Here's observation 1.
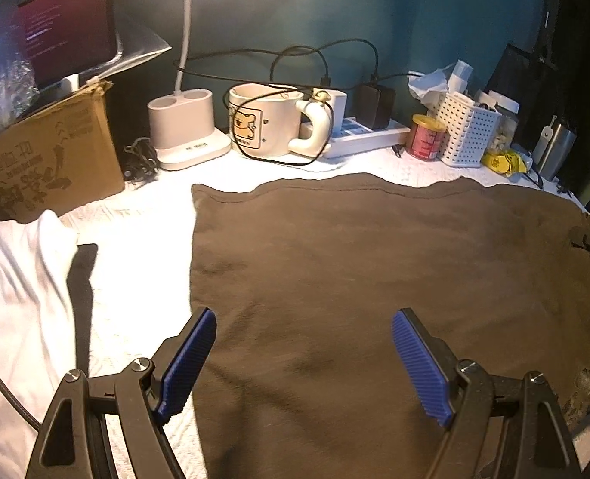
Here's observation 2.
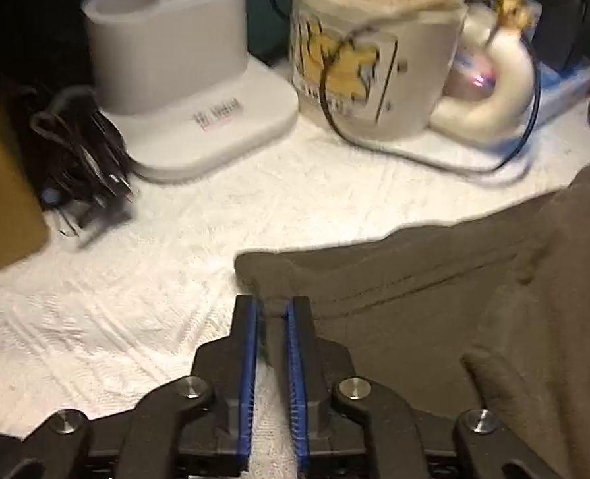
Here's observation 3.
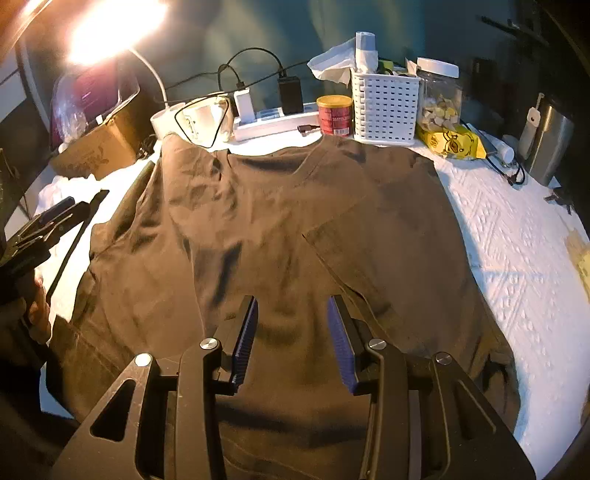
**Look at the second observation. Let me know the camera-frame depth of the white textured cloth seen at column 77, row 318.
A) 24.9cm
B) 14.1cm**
B)

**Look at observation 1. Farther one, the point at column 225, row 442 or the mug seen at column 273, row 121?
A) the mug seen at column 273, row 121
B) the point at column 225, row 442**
A)

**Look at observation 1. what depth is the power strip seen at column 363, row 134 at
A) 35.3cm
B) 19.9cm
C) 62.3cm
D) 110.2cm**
A)

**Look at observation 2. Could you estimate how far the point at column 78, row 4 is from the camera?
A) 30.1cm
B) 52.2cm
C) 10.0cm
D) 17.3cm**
D)

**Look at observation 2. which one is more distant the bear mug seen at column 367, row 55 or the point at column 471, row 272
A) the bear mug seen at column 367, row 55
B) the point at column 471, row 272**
A)

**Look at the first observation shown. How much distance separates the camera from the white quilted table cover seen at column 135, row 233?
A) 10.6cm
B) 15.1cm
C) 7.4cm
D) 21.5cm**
D)

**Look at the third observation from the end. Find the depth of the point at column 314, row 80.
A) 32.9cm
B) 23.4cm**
A)

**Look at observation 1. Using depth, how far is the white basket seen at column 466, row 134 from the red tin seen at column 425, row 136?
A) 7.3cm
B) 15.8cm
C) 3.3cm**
A)

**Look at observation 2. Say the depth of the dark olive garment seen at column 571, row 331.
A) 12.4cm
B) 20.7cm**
A)

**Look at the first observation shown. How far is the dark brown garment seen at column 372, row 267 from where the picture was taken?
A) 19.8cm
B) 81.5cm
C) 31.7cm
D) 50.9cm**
A)

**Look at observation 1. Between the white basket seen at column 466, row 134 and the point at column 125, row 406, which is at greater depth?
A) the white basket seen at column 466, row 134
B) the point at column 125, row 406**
A)

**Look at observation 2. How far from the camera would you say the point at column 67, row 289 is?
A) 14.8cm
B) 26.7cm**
A)

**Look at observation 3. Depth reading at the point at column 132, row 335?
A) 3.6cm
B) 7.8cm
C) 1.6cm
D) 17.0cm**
D)

